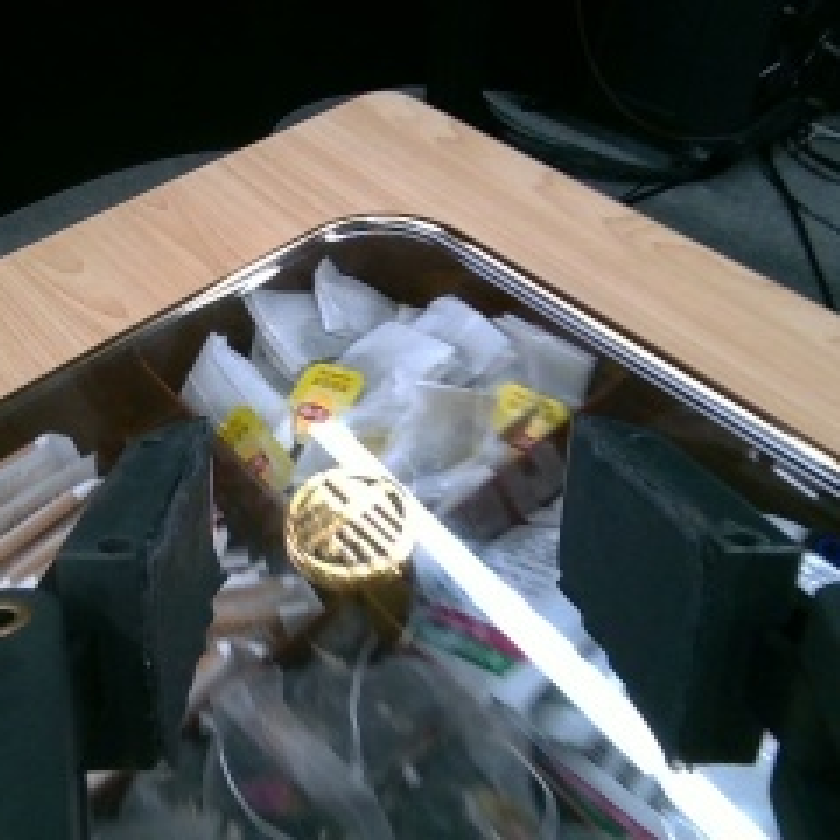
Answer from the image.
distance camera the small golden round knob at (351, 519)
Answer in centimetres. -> 19.1 cm
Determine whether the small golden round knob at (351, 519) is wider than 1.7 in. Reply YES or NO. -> NO
